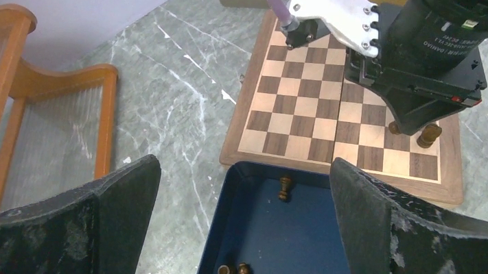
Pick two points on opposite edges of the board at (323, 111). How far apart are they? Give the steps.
Actual size ~ 29.2 cm
Edges: (242, 86), (460, 154)
Apparent size = sqrt((460 - 242)**2 + (154 - 86)**2) = 228 px
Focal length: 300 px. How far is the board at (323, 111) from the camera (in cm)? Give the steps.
Depth = focal length * actual size / apparent size = 300 * 29.2 / 228 = 38.4 cm
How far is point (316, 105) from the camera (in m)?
0.405
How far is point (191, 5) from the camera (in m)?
0.593
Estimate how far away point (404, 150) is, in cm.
35.5
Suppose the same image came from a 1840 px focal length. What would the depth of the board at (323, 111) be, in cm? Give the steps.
Depth = focal length * actual size / apparent size = 1840 * 29.2 / 228 = 235.6 cm
